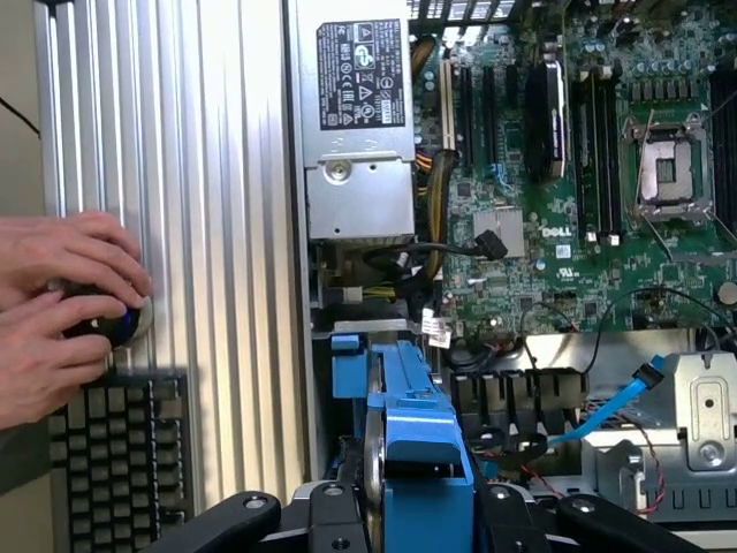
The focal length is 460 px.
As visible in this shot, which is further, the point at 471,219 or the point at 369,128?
the point at 471,219

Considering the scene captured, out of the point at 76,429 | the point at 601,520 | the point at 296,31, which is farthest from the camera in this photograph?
the point at 76,429

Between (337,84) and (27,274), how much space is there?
0.300 metres

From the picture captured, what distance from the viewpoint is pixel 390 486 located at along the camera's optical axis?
99 mm

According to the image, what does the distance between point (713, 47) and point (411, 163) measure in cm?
34.7

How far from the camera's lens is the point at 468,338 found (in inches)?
16.61

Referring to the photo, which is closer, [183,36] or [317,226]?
[317,226]

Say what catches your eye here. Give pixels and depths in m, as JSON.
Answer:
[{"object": "keyboard", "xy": [115, 451], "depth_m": 0.409}]

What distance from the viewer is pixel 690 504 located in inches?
13.02

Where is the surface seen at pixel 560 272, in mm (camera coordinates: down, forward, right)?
(-9, 413, 176)

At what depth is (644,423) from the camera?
34.3 cm

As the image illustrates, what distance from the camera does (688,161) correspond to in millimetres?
408

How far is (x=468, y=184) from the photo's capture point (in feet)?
1.356

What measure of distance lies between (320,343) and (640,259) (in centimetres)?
31.2

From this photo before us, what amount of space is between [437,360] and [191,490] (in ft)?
0.878

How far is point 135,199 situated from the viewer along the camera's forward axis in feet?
1.459

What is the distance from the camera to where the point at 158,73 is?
444 millimetres

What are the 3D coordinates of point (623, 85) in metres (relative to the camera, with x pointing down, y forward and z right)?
(-0.179, 0.409, 0.234)
